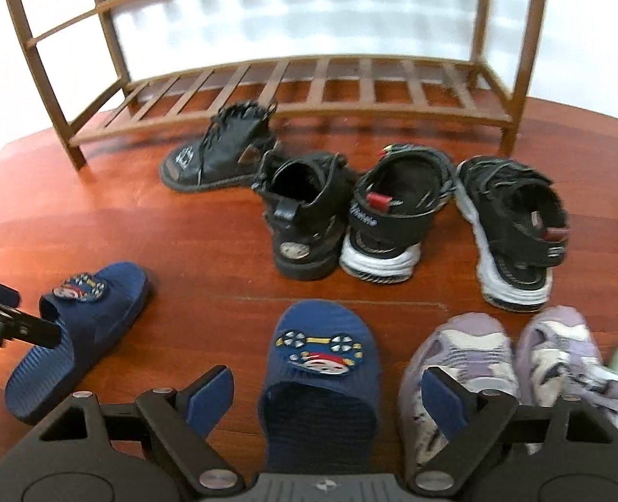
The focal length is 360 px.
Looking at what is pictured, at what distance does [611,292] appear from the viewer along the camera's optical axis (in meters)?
0.29

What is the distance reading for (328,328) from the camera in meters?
0.23

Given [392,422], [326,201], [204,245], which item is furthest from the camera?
[204,245]

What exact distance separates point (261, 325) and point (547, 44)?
669 millimetres

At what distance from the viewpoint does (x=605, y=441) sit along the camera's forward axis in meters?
0.05

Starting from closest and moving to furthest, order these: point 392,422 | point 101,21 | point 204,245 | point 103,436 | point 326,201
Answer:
point 103,436
point 392,422
point 326,201
point 204,245
point 101,21

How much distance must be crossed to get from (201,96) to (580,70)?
693 millimetres

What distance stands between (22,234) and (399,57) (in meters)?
0.62

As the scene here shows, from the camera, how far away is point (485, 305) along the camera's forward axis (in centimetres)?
28.7

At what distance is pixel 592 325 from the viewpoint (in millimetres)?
267

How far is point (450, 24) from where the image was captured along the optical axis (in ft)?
1.65

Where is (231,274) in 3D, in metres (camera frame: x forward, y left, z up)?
(0.317, 0.068, -0.020)

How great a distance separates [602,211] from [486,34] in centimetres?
35.8

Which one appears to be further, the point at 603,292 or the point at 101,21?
the point at 101,21

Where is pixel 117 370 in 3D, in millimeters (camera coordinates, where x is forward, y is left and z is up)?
(261, 159, -94)

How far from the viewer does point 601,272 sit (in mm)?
306

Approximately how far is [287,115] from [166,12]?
1.126ft

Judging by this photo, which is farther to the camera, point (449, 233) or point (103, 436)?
point (449, 233)

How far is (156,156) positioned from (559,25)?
27.49 inches

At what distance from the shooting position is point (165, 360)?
26.6 cm

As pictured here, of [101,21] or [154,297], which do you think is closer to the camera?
[154,297]

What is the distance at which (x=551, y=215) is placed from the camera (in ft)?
0.85

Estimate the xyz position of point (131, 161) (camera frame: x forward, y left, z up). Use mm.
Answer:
(449, 241, 126)
